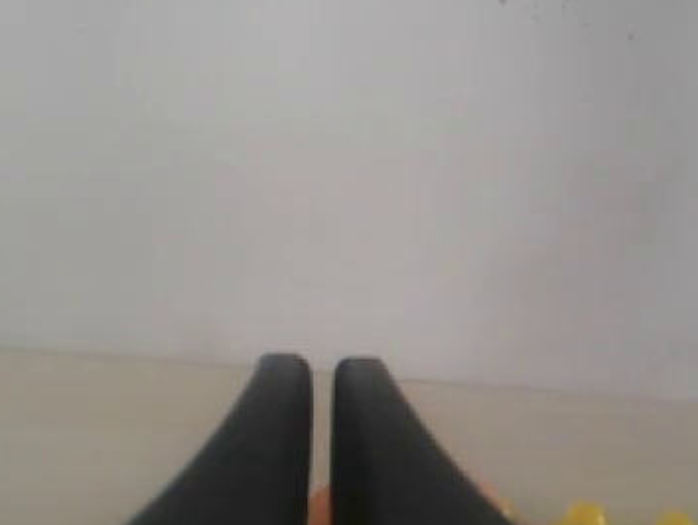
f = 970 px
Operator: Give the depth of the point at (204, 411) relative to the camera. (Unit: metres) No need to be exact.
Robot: Looks like 0.64 m.
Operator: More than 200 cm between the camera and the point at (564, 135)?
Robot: no
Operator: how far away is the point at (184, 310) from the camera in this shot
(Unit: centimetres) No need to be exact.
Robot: 69 cm from the camera.
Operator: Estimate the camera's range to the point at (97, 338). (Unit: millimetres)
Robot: Estimated at 690 mm.
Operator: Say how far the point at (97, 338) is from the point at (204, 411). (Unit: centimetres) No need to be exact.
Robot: The distance is about 11 cm.
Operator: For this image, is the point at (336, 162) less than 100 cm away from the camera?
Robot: yes
